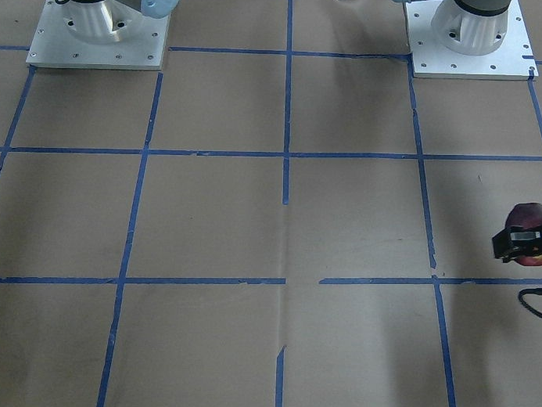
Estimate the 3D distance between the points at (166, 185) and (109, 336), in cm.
26.6
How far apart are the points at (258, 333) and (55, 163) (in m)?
0.470
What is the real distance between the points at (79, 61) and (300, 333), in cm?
67.8
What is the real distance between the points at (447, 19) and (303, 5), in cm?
30.7
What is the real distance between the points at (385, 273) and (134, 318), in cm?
38.9
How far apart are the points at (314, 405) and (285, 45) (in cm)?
69.1
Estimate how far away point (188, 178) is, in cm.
93.8
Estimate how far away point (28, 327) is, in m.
0.799
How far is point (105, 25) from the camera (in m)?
1.043
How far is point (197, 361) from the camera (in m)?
0.785
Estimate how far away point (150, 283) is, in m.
0.839
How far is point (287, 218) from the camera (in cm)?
90.6
